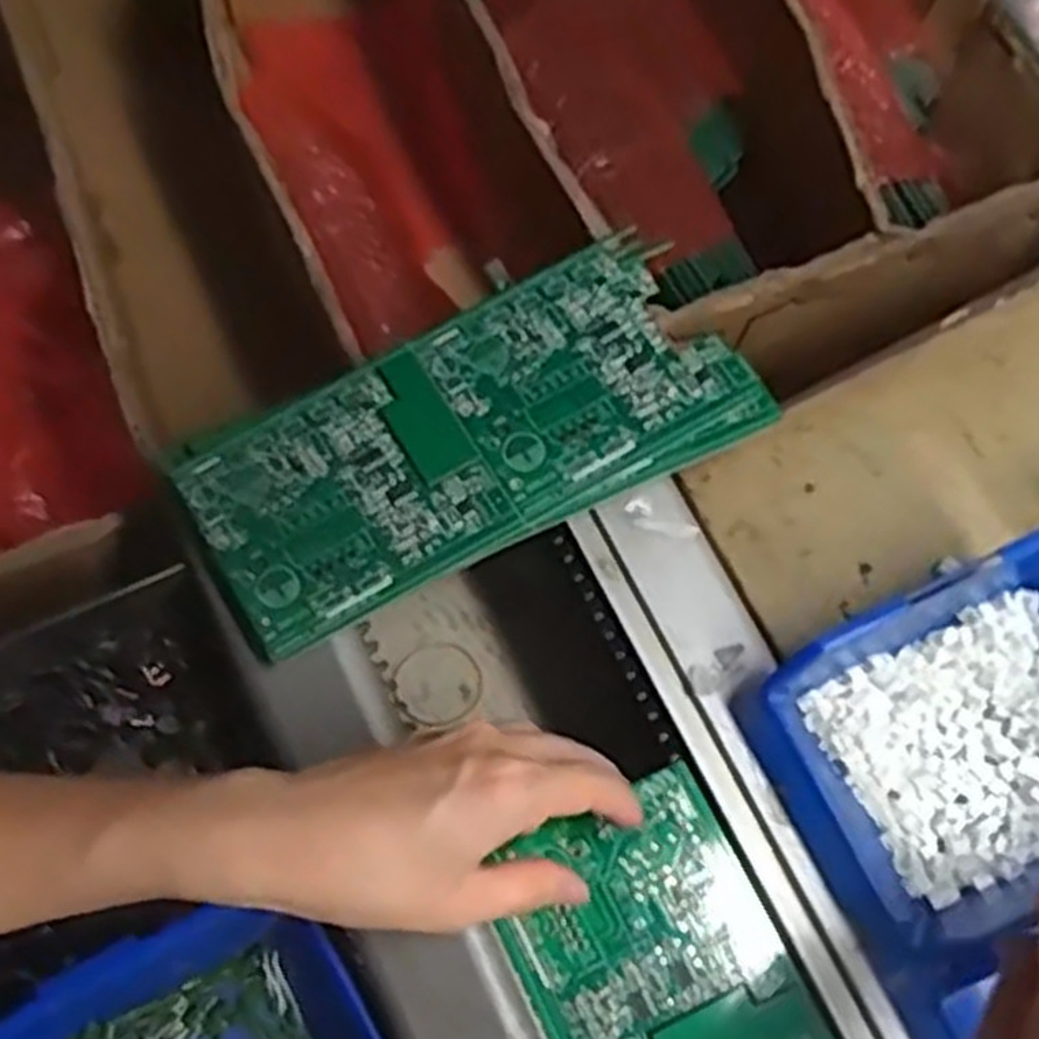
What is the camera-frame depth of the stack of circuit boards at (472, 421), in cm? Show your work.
Edges: (223, 598), (729, 345)
Physical size across the line of sight ~ 22.8 cm
Apparent size = sqrt((729 - 223)**2 + (598 - 345)**2) = 566 px
Focal length ~ 1060 px
Depth = focal length * physical size / apparent size = 1060 * 22.8 / 566 = 42.7 cm
